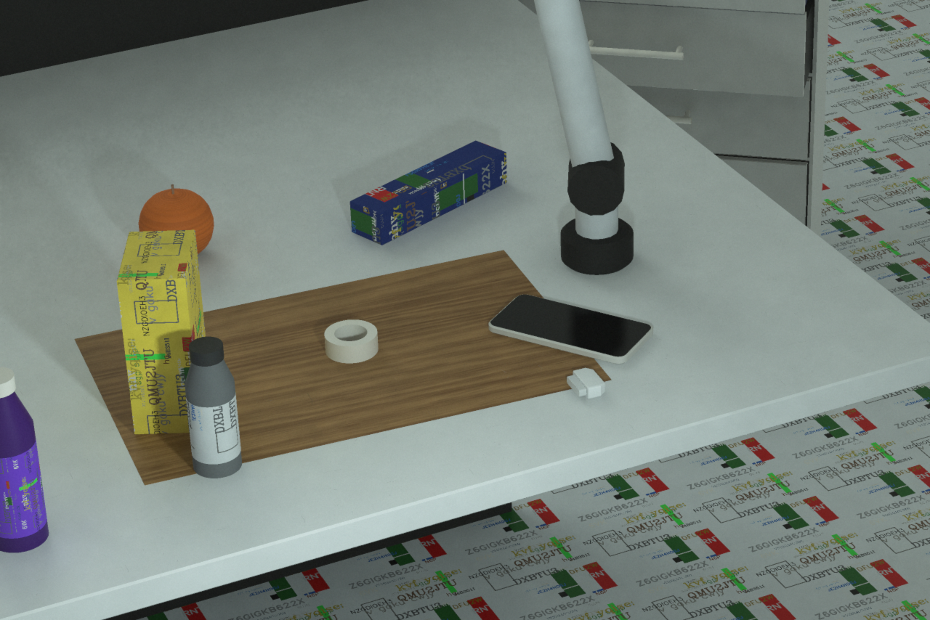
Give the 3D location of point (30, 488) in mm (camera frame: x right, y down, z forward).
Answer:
(-369, 152, 2177)

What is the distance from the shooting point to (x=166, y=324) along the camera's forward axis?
229.9 cm

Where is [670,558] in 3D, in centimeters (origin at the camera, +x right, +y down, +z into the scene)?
(28.9, 34.9, 359.4)

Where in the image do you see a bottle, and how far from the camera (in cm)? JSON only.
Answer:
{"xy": [212, 411], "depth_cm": 225.4}

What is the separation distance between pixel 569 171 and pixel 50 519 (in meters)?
0.65

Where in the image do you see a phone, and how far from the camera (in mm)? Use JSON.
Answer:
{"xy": [571, 329], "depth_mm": 2481}

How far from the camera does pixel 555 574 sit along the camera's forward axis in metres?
3.57

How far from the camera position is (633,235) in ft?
8.53

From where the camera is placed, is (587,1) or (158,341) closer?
(158,341)

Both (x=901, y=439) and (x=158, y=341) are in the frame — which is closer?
(x=158, y=341)

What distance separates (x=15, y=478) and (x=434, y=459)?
0.38 metres

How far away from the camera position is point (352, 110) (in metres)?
2.95

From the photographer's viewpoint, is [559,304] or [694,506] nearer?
[559,304]

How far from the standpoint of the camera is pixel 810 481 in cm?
375.0

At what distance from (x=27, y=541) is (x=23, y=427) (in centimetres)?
10.9

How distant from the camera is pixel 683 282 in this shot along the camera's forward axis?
2571 mm

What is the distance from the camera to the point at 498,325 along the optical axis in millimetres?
2492

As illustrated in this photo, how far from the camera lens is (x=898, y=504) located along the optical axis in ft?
12.11

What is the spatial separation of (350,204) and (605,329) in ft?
1.14
